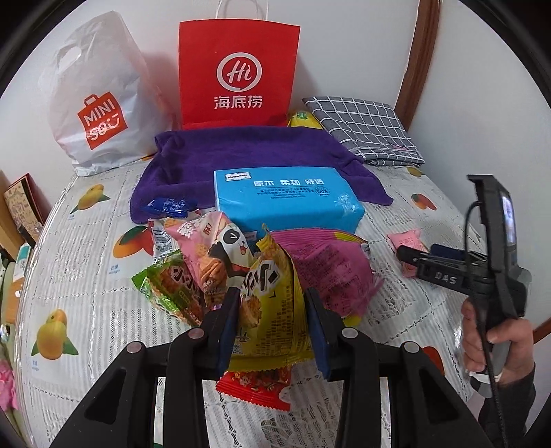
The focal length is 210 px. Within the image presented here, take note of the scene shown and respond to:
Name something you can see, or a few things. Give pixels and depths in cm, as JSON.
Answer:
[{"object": "blue tissue pack", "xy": [286, 200], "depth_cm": 19.8}, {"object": "purple towel", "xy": [248, 152], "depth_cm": 37.5}, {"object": "yellow snack bag", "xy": [272, 303], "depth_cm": 9.1}, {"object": "red paper bag", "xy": [238, 72], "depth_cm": 29.9}, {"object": "green packet", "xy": [172, 289], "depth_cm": 14.0}, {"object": "pink panda biscuit bag", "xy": [214, 248], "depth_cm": 13.3}]

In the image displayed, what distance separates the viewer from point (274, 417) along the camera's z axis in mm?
121

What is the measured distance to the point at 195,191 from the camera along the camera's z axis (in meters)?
0.242

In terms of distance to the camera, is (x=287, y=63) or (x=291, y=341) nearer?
(x=291, y=341)

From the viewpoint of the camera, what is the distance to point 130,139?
293 mm

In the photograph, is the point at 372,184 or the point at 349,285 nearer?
the point at 349,285

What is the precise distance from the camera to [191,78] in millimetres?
282

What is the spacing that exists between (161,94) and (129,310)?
397 mm

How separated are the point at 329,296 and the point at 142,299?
0.173 metres

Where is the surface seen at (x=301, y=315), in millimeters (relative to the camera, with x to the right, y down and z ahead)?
(14, 37, 97)

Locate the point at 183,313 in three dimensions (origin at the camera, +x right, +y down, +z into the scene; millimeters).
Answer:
(-67, 57, 145)

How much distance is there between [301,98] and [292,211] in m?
0.449

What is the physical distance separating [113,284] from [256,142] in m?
0.361

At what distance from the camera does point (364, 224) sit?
27.9 centimetres

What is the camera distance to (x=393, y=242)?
25.5 centimetres

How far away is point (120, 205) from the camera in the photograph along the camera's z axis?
0.253 metres

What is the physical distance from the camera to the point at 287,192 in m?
0.205
